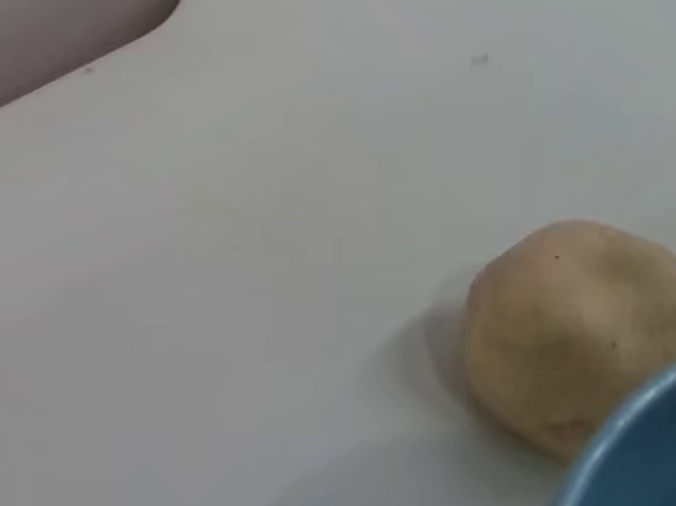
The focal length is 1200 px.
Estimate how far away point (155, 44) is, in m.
0.41
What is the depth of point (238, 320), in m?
0.34
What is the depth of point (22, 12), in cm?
39.9
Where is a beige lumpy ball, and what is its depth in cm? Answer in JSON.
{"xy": [591, 332], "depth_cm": 29.1}
